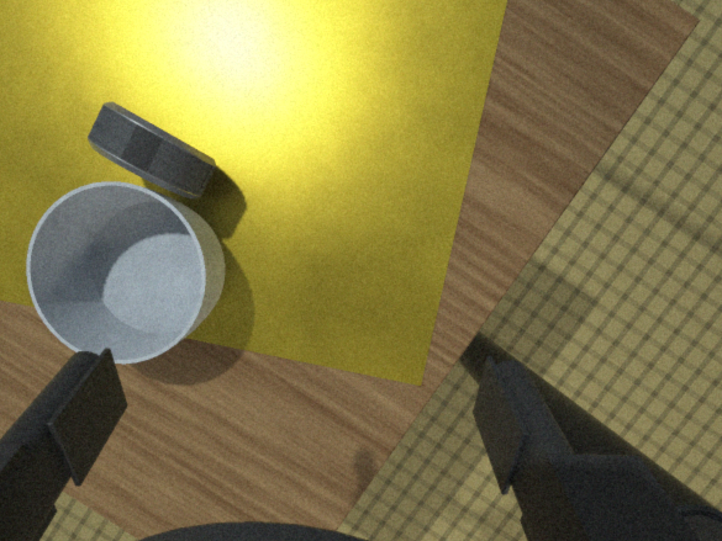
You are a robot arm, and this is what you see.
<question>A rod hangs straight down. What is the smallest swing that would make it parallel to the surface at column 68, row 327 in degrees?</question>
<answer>3°</answer>
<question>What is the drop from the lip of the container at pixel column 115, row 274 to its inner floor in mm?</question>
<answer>63 mm</answer>
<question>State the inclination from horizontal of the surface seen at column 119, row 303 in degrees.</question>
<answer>0°</answer>
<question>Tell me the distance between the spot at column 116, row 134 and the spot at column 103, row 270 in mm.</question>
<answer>141 mm</answer>
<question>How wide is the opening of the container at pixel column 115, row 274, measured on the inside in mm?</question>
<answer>127 mm</answer>
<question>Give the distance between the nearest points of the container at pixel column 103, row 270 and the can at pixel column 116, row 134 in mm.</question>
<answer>6 mm</answer>
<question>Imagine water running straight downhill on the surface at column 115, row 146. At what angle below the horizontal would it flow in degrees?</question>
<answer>6°</answer>
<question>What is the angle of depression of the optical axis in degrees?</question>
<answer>86°</answer>
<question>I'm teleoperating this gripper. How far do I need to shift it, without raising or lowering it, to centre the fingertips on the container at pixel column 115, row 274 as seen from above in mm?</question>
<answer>158 mm</answer>
